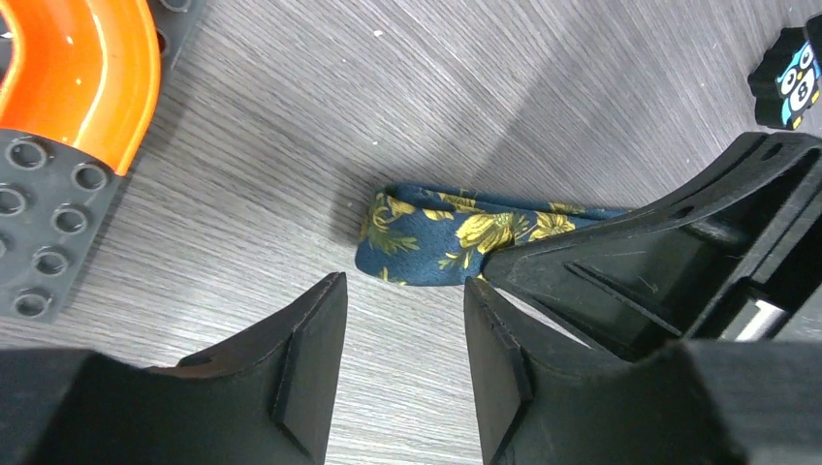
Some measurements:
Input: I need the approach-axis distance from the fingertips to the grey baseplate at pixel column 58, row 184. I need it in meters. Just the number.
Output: 0.015
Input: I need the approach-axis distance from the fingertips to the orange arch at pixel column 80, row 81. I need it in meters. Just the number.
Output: 0.026
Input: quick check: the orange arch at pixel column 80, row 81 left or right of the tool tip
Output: left
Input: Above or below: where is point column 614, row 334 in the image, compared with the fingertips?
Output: below
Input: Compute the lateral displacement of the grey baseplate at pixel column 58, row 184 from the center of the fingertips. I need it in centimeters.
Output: left: 11.0
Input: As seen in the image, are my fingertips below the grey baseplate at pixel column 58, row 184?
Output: yes
